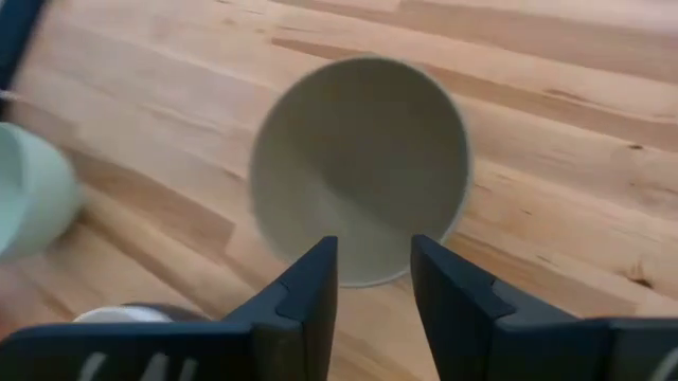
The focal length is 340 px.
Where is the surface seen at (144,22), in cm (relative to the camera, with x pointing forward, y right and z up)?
(41.6, -24.6, 20.6)

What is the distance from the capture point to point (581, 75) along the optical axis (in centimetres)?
24.8

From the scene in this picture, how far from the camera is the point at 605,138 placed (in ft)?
0.776

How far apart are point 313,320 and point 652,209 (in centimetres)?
26.0

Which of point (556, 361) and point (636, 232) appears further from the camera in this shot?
point (636, 232)

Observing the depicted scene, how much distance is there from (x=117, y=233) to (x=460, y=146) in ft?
1.230

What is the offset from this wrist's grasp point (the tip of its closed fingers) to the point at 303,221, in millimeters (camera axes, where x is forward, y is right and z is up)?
(161, -44, -6)

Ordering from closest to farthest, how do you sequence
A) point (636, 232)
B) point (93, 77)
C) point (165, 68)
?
1. point (636, 232)
2. point (165, 68)
3. point (93, 77)

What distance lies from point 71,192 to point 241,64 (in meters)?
0.236

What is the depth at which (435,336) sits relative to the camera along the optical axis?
0.085 meters

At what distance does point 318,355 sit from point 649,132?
272 millimetres

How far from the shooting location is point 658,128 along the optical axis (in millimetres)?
227

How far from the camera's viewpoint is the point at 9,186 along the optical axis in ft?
1.336

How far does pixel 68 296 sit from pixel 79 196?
0.382 feet

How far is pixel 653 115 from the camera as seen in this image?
0.752 ft

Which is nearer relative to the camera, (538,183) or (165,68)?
(538,183)

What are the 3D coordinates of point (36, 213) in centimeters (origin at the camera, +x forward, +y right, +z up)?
(33.5, -30.4, -2.2)

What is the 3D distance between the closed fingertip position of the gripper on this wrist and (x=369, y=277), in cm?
12.0

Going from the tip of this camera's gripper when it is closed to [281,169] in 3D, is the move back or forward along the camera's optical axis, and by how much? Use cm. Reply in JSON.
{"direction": "forward", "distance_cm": 15.1}

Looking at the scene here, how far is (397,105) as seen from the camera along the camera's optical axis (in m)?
0.249

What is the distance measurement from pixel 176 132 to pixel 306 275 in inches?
13.92

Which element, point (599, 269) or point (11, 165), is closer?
point (599, 269)

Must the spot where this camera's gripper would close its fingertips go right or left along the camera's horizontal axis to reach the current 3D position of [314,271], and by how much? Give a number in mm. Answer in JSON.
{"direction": "left", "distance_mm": 18}

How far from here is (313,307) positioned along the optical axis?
0.210 feet

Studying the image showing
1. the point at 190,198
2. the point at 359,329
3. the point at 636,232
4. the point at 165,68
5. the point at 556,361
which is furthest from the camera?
the point at 165,68

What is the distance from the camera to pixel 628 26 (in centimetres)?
24.2

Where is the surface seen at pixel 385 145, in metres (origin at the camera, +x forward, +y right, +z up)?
(0.278, 0.032, 0.037)
